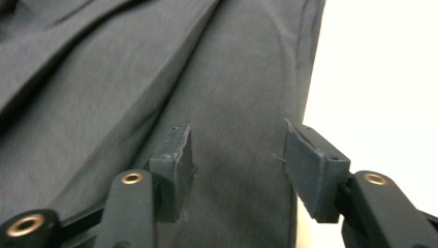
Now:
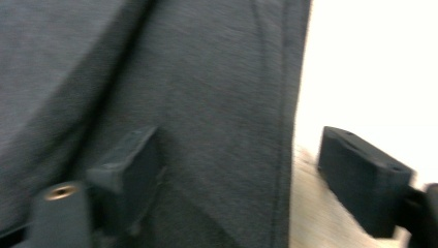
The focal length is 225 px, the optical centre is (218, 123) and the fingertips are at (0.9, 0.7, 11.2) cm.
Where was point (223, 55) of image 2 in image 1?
[253, 68]
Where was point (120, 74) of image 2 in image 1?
[179, 83]
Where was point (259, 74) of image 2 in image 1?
[280, 84]
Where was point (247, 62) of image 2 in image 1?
[270, 74]
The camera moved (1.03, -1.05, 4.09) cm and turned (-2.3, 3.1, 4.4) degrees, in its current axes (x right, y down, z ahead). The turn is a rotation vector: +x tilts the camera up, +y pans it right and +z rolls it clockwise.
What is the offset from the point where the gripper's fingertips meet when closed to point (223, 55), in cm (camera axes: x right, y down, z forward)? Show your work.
Same point in image 1: (253, 68)
Lens distortion: small
With the camera's turn undone = (253, 68) rotated by (2.3, -3.1, -4.4) degrees = (236, 57)
Shift in x = 236 - 223 = 13 px
Pixels from centre = 236 - 218 = 18 px
Depth = (focal length * move right - pixels from centre * move ahead) / shift = (225 * 1.03 - 18 * 4.09) / 13 = (231.75 - 73.62) / 13 = 158.13 / 13 = 12.2 cm
Right of the camera = (x - centre x) * depth / focal length = (223 - 218) * 12.2 / 225 = 0.3 cm
Down from the camera = (y - centre y) * depth / focal length = (55 - 123) * 12.2 / 225 = -3.7 cm
From the fingertips = (right, down, depth) - fingertips = (0.3, -3.7, 12.2) - (0.9, 0.7, 11.2) = (-0.6, -4.4, 1.0) cm
Between the fingers? no
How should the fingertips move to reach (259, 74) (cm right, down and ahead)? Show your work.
Same point in image 1: (280, 84)
Lens distortion: small
With the camera's turn undone = (280, 84) rotated by (2.3, -3.1, -4.4) degrees = (264, 71)
Shift in x = 264 - 259 = 5 px, too small to triangulate
Depth by eye ~ 12.3 cm
Right of the camera = (x - centre x) * depth / focal length = (259 - 218) * 12.3 / 225 = 2.2 cm
Down from the camera = (y - centre y) * depth / focal length = (74 - 123) * 12.3 / 225 = -2.7 cm
From the fingertips = (right, down, depth) - fingertips = (2.2, -2.7, 12.3) - (0.9, 0.7, 11.2) = (1.3, -3.4, 1.1) cm
Between the fingers? no
